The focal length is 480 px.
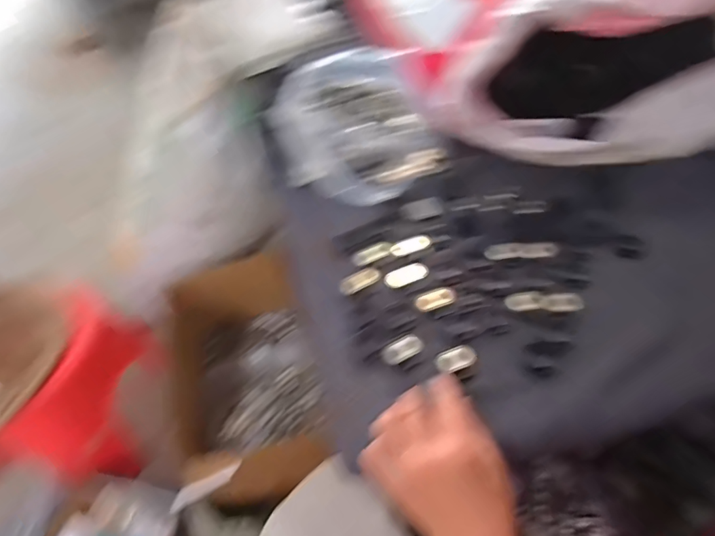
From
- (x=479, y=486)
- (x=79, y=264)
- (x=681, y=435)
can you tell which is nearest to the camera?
(x=479, y=486)

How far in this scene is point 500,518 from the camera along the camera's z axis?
1.119 feet

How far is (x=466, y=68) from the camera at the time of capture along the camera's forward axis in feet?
1.740

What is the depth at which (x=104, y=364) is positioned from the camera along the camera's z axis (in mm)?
825

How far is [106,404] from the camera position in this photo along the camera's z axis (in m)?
0.816

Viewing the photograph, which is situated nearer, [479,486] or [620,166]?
[479,486]

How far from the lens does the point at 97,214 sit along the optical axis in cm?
111.6

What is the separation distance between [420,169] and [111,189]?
2.771 feet

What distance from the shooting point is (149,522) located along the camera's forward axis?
29.87 inches

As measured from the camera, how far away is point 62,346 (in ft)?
2.565

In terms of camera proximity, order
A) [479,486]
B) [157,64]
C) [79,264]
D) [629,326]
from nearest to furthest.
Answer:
[479,486] < [629,326] < [157,64] < [79,264]

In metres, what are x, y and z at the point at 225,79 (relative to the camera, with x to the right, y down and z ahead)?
(-0.207, -0.295, 0.746)

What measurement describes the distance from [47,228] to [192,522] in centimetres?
73.8

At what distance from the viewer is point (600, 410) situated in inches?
16.49

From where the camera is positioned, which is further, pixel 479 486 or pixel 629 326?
pixel 629 326

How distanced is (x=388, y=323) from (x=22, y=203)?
3.217ft

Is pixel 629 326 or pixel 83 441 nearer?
pixel 629 326

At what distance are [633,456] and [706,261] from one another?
27.3 centimetres

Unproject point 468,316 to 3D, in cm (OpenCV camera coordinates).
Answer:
(11.1, 4.8, 47.2)

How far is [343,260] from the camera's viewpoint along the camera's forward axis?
1.717ft

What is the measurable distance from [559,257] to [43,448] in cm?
80.1

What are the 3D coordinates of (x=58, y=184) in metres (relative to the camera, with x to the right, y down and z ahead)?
(-0.677, -0.190, 1.076)

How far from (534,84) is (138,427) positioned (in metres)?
0.867
